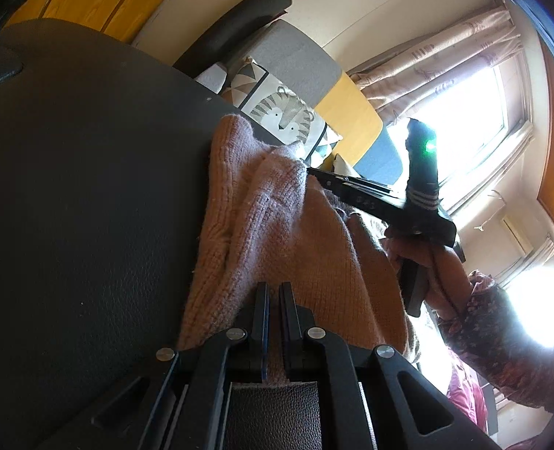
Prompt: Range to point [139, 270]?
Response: Approx. 4.0 inches.

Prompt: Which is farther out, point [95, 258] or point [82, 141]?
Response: Point [82, 141].

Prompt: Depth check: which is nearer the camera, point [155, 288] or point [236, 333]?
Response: Point [236, 333].

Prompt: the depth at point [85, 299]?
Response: Approx. 2.7 inches.

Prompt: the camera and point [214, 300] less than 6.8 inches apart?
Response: Yep.

